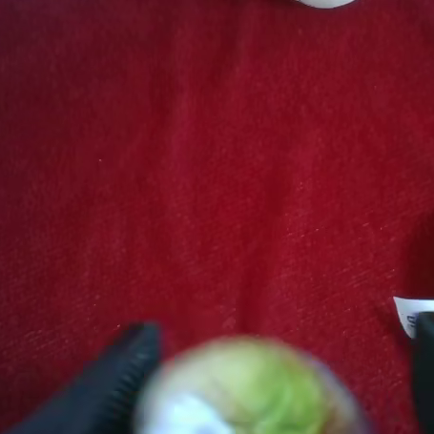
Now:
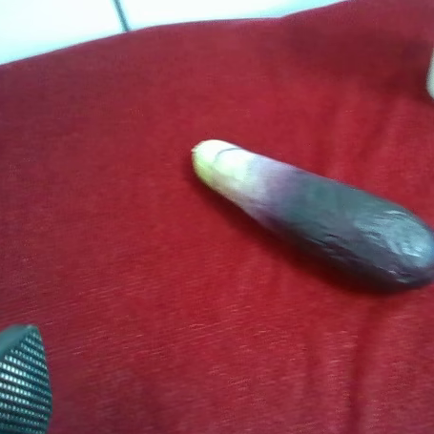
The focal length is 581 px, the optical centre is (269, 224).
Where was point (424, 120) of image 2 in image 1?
[282, 25]
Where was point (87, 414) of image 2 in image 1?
out of view
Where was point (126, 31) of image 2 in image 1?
out of view
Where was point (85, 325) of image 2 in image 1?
out of view
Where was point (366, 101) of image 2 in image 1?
[208, 9]
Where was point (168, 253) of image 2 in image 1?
out of view
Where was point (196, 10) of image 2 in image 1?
out of view
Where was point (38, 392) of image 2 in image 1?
on the gripper
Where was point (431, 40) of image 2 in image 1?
out of view
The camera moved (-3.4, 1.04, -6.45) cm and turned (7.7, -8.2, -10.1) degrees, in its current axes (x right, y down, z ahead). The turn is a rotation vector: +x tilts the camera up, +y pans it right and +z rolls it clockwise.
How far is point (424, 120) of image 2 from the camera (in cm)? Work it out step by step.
In image 1: (282, 25)
Lens distortion: small
Corrected for the turn = (282, 25) rotated by (-7.7, 8.2, 10.1) degrees = (391, 118)
Shift in x = 391 − 424 = -33 px
Pixels from centre = 391 − 269 = 122 px
Depth = (focal length × move right − pixels from centre × move ahead) ÷ shift = (581 × (-3.4) − 122 × (-6.45)) ÷ (-33) = (-1975.4 − (-786.9)) ÷ (-33) = -1188.5 ÷ (-33) = 36.0 cm
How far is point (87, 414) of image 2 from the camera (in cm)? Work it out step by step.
In image 1: out of view, so can't triangulate
Estimated depth ≈ 28.9 cm
